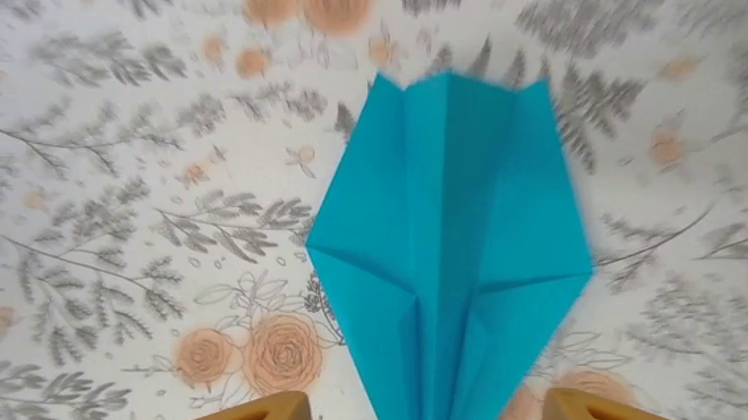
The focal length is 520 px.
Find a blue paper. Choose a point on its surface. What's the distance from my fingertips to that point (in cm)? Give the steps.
Where the fingertips would meet: pixel (427, 417), depth ≈ 9.4 cm
Blue paper: pixel (447, 245), depth ≈ 22.2 cm
Ahead = object depth - fingertip depth = 22.2 - 9.4 = 12.8 cm
Right of the fingertips ≈ 0.9 cm
Down from the fingertips ≈ -2.7 cm
Distance = √(ahead² + right² + down²) = √(12.8² + 0.9² + (-2.7)²) = 13.1 cm
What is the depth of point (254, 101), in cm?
28.7
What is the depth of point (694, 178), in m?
0.247
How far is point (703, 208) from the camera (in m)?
0.243
